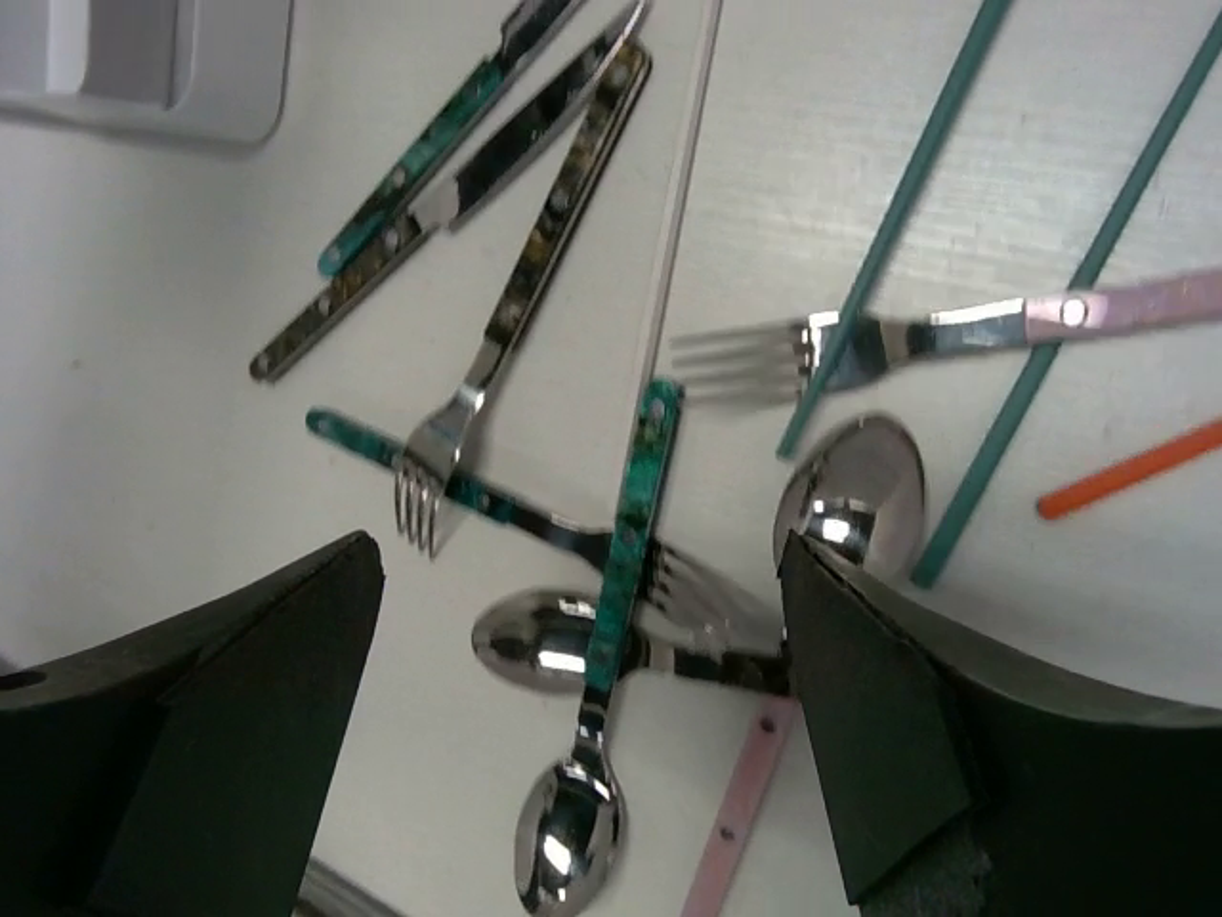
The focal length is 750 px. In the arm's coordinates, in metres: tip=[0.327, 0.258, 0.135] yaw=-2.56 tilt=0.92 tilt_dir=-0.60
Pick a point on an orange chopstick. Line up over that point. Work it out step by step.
Orange chopstick: pixel (1054, 501)
Spot straight below the gripper: (749, 499)
Offset right in the image ≈ 0.091 m
Offset up in the image ≈ 0.004 m
Image right, in the arm's axes = (cos(yaw), sin(yaw)) = (cos(-2.56), sin(-2.56)) = (-0.836, -0.549)
Image up, in the arm's axes = (-sin(yaw), cos(yaw)) = (0.549, -0.836)
Move = offset right · image right + offset up · image up = 0.091 · (-0.836, -0.549) + 0.004 · (0.549, -0.836) = (-0.074, -0.053) m
Goal = tip + move = (0.327, 0.258) + (-0.074, -0.053) = (0.253, 0.205) m
Distance to move = √((-0.074)² + (-0.053)²) = 0.091 m
Already lined up (within 0.02 m)? 0.091 ≥ 0.02, so no
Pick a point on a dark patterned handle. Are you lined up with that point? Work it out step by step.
Dark patterned handle: pixel (625, 75)
Spot straight below the gripper: (749, 499)
Offset right in the image ≈ -0.041 m
Offset up in the image ≈ 0.145 m
Image right, in the arm's axes = (cos(yaw), sin(yaw)) = (cos(-2.56), sin(-2.56)) = (-0.836, -0.549)
Image up, in the arm's axes = (-sin(yaw), cos(yaw)) = (0.549, -0.836)
Move = offset right · image right + offset up · image up = -0.041 · (-0.836, -0.549) + 0.145 · (0.549, -0.836) = (0.114, -0.099) m
Goal = tip + move = (0.327, 0.258) + (0.114, -0.099) = (0.441, 0.159) m
Distance to move = √(0.114² + (-0.099)²) = 0.151 m
Lined up (within 0.02 m)? 0.151 ≥ 0.02, so no
